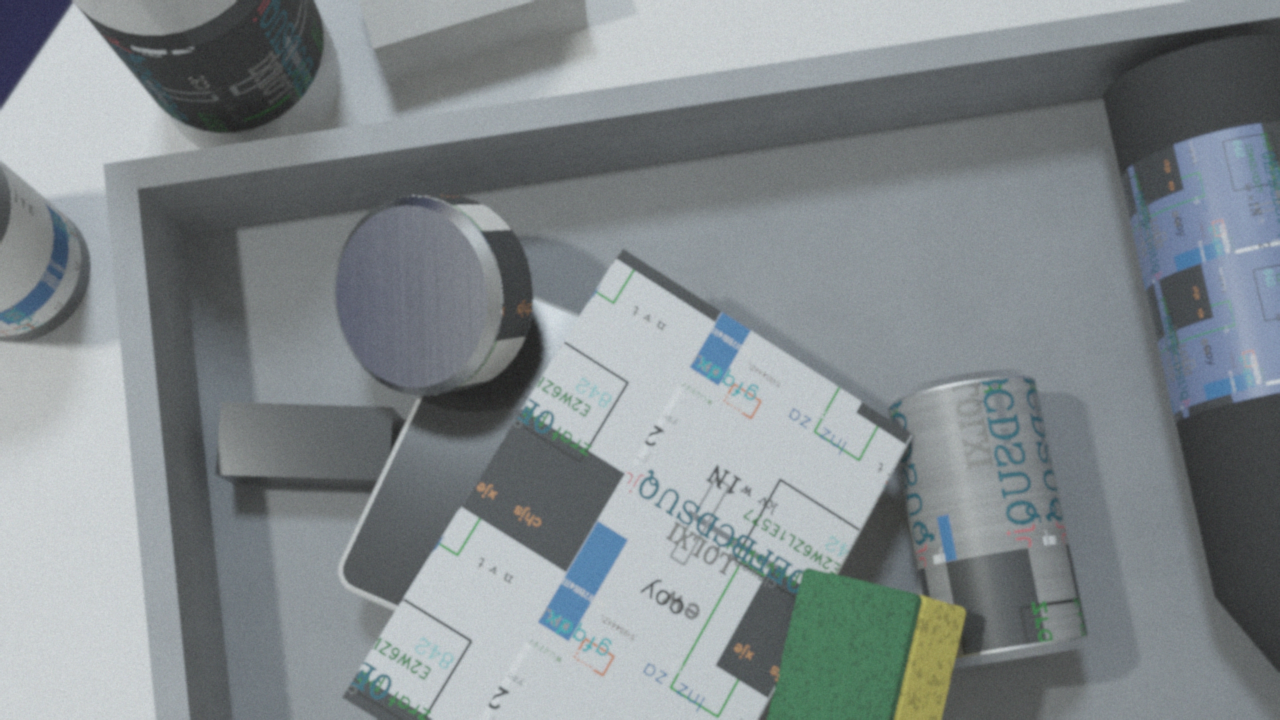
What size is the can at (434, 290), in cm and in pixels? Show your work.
Physical span ≈ 8.4 cm
Edges: (434, 195), (434, 394)
Span in pixels = 394 − 195 = 199 px
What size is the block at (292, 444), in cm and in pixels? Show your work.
Physical span ≈ 7.8 cm
Edges: (218, 442), (393, 448)
Span in pixels = √((393 − 218)² + (448 − 442)²) = 175 px
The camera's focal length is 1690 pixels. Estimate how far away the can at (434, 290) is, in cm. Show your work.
Depth = focal length × physical span / span in pixels = 1690 × 8.4 / 199 = 71.3 cm
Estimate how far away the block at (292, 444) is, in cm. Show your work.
Depth = focal length × physical span / span in pixels = 1690 × 7.8 / 175 = 75.3 cm
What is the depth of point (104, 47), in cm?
83.0
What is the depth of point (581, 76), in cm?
82.5
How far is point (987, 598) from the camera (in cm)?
70.5
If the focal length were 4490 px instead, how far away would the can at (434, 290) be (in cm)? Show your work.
Depth = focal length × physical span / span in pixels = 4490 × 8.4 / 199 = 189.5 cm
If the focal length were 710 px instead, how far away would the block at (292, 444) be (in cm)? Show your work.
Depth = focal length × physical span / span in pixels = 710 × 7.8 / 175 = 31.6 cm
